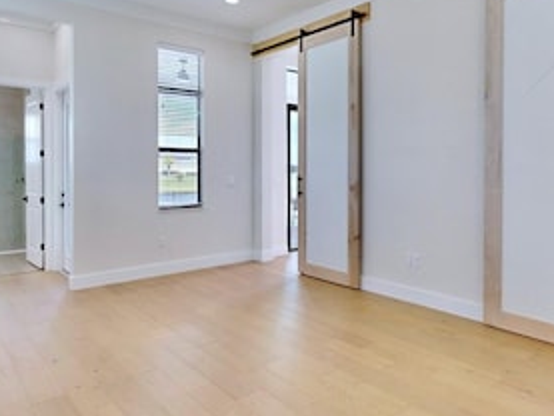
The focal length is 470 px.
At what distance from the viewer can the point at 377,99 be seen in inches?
170

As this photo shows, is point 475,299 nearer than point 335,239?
Yes

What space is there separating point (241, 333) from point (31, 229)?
401 cm

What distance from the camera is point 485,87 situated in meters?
3.36

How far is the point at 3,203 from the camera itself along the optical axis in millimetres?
7206

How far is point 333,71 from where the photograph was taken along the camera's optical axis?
477 centimetres

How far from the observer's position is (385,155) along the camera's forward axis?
430 centimetres

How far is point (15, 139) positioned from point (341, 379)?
21.0ft

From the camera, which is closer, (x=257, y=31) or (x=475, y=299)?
(x=475, y=299)

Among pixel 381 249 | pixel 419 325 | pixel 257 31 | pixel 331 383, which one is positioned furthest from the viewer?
pixel 257 31

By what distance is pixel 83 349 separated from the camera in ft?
11.1

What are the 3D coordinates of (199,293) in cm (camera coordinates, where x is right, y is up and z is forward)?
(-70, -79, 471)

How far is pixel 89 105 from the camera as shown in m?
4.95

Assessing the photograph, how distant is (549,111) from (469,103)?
0.66 meters

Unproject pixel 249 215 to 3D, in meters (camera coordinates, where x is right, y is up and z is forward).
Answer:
(-0.30, -0.06, 6.22)

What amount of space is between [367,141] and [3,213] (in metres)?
5.49

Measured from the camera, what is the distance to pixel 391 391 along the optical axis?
2.55 meters

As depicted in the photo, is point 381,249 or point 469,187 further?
point 381,249

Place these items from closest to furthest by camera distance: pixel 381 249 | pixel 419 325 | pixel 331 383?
pixel 331 383, pixel 419 325, pixel 381 249

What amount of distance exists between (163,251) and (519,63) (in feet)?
13.5

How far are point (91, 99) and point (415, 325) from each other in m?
3.80

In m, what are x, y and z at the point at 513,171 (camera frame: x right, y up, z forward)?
(1.74, 0.27, 3.24)

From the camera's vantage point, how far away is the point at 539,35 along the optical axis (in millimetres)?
2998
